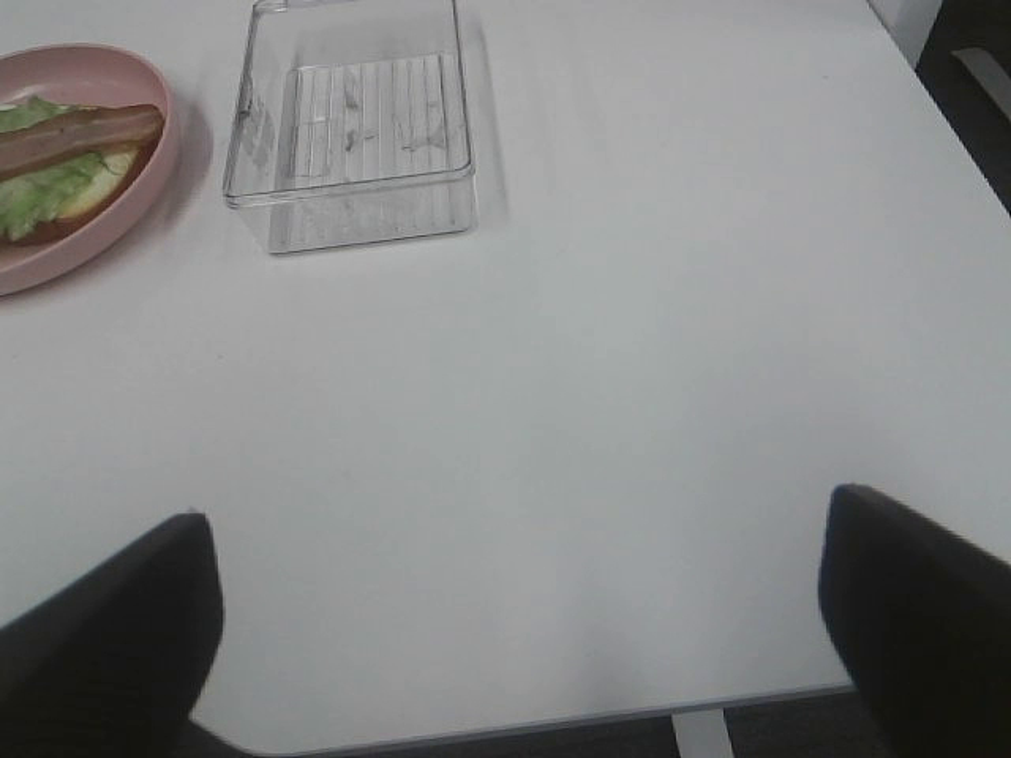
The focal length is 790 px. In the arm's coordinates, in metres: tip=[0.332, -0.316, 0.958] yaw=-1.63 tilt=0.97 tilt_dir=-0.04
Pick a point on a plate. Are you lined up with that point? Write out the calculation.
Plate: pixel (158, 158)
Where the gripper would land if it went straight down: (503, 756)
Offset right in the picture ≈ -0.196 m
Offset up in the picture ≈ 0.308 m
Picture right, in the arm's axes = (cos(yaw), sin(yaw)) = (cos(-1.63), sin(-1.63)) = (-0.059, -0.998)
Picture up, in the arm's axes = (-sin(yaw), cos(yaw)) = (0.998, -0.059)
Move = offset right × picture right + offset up × picture up = -0.196 × (-0.059, -0.998) + 0.308 × (0.998, -0.059) = (0.319, 0.177) m
Target = tip + move = (0.332, -0.316) + (0.319, 0.177) = (0.651, -0.139) m
Length of the move = √(0.319² + 0.177²) = 0.365 m
Lined up (within 0.02 m)? 0.365 ≥ 0.02, so no
